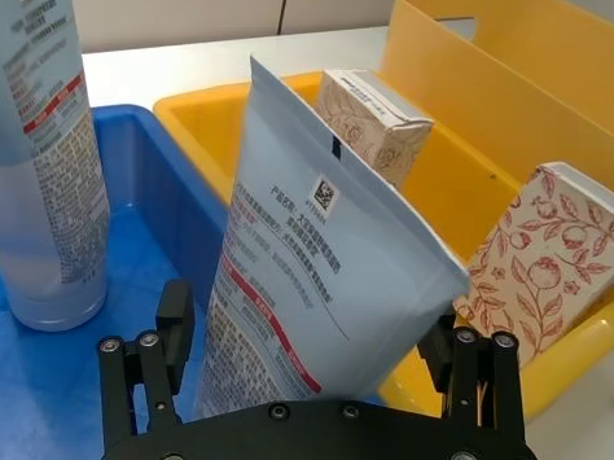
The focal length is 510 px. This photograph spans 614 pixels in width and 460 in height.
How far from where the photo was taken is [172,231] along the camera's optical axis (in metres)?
0.275

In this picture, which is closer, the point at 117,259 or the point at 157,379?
the point at 157,379

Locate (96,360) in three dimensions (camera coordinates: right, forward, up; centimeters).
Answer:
(-10.0, 23.6, -6.2)

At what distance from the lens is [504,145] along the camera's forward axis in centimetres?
32.4

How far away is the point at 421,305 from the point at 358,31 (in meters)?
0.581

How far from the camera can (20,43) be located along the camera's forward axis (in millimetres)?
151

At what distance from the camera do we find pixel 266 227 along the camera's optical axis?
0.429ft

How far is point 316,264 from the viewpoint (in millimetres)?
127

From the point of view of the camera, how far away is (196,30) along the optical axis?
48.3 cm

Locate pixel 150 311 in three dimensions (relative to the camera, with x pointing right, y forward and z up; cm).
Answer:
(-8.2, 26.4, -4.3)

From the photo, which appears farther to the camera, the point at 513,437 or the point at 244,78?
the point at 244,78

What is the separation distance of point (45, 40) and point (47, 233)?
0.071 metres

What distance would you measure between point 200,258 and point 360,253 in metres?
0.155

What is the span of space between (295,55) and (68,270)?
1.270 feet

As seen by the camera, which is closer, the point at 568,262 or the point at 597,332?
the point at 597,332

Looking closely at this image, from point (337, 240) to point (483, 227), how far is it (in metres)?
0.241

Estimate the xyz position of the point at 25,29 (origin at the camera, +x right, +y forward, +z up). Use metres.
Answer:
(-0.087, 0.154, 0.062)

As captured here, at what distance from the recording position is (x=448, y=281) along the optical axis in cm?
9.7

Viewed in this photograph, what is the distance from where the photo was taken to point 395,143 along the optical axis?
27.1 centimetres

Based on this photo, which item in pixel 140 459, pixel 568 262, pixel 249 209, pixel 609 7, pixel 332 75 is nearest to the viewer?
pixel 140 459

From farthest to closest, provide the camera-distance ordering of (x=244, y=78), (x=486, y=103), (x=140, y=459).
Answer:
1. (x=244, y=78)
2. (x=486, y=103)
3. (x=140, y=459)

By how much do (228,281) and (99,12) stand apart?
357 mm

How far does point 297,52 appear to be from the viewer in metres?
0.534
